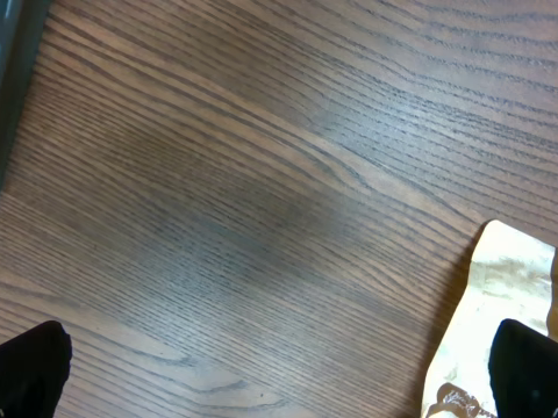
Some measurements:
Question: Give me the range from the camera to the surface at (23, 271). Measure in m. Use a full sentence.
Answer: Relative to the camera, the surface at (23, 271) sits at a depth of 0.23 m.

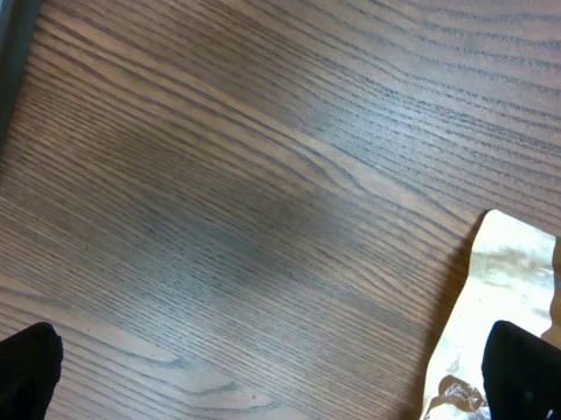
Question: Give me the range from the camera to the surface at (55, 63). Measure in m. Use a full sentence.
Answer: Relative to the camera, the surface at (55, 63) sits at a depth of 0.20 m.

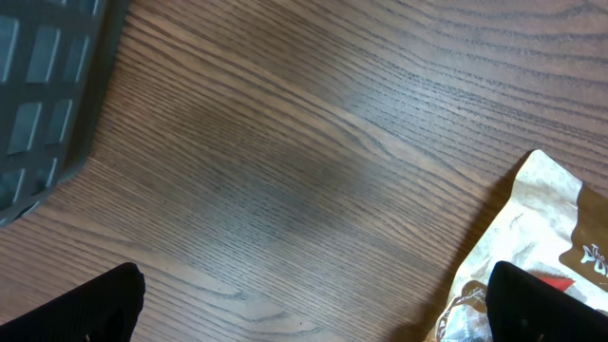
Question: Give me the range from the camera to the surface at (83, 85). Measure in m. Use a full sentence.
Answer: Relative to the camera, the surface at (83, 85) sits at a depth of 0.18 m.

